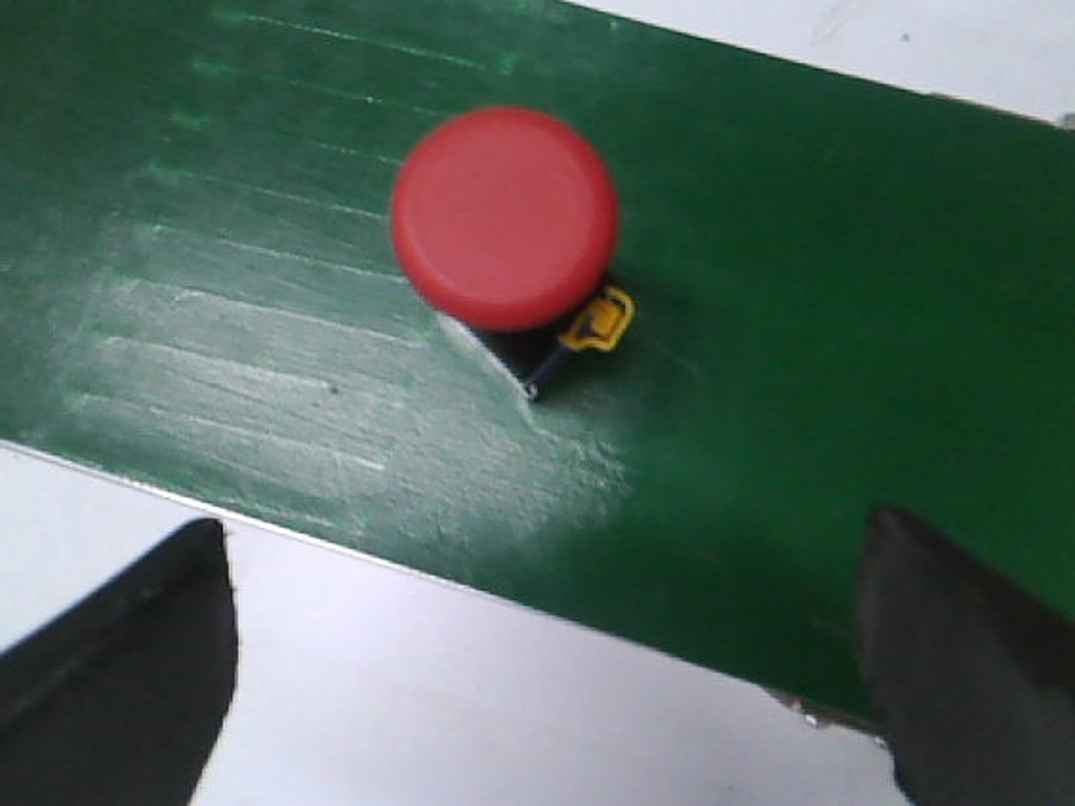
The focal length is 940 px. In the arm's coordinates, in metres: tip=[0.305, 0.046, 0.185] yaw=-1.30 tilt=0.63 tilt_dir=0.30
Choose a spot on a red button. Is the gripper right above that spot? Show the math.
Red button: pixel (504, 199)
Spot straight below the gripper: (574, 589)
Error right in the image ≈ -0.010 m
Error up in the image ≈ 0.063 m
Image right, in the arm's axes = (cos(yaw), sin(yaw)) = (cos(-1.30), sin(-1.30)) = (0.267, -0.964)
Image up, in the arm's axes = (-sin(yaw), cos(yaw)) = (0.964, 0.267)
Move = error right × image right + error up × image up = -0.010 × (0.267, -0.964) + 0.063 × (0.964, 0.267) = (0.058, 0.026) m
Goal = tip + move = (0.305, 0.046) + (0.058, 0.026) = (0.363, 0.072) m
Distance to move = √(0.058² + 0.026²) = 0.064 m
Lined up (within 0.02 m)? 0.064 ≥ 0.02, so no
